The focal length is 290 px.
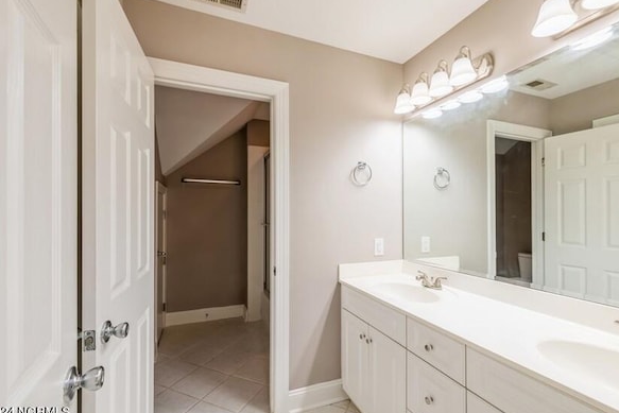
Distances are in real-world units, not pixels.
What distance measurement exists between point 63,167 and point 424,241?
2025 millimetres

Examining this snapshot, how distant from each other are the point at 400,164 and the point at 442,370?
147cm

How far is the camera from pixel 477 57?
167 centimetres

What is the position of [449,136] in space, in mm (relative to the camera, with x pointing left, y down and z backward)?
(-966, -481, -1993)

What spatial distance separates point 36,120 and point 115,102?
0.44 metres

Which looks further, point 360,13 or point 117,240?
point 360,13

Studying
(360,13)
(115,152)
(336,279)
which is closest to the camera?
(115,152)

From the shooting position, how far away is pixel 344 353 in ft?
6.55

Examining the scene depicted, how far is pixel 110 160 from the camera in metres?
0.96

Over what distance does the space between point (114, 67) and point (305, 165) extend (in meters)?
1.17

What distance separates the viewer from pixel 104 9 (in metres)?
0.93

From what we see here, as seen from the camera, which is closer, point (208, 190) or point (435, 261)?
point (435, 261)

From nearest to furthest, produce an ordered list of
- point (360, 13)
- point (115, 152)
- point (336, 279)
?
point (115, 152) < point (360, 13) < point (336, 279)

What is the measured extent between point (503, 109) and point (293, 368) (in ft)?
6.63

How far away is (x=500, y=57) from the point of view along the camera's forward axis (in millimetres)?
1554

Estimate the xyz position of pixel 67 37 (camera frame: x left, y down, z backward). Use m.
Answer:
(0.61, -0.43, -0.75)

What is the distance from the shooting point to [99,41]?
888 mm

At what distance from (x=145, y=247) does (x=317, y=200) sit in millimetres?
1058

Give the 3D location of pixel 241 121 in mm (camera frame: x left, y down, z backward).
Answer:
(726, -913, -3159)

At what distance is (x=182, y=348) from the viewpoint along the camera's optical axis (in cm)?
286

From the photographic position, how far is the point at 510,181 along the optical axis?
158 centimetres

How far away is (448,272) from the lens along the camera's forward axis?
6.06 ft

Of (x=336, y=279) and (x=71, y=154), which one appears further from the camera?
(x=336, y=279)
